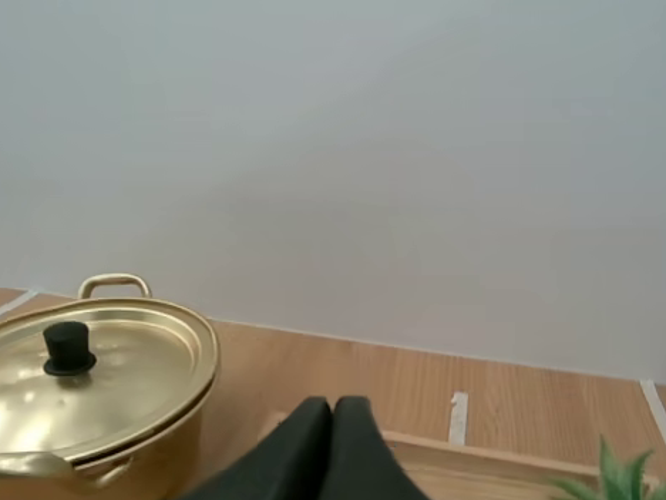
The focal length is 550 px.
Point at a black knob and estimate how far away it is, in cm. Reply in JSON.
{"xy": [73, 358], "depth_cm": 32.0}
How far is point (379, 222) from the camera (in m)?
0.48
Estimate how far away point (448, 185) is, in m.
0.45
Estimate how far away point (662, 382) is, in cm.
49.4
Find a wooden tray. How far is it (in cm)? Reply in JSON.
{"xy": [497, 492], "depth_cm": 35.2}
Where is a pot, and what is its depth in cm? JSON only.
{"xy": [73, 400], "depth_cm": 30.3}
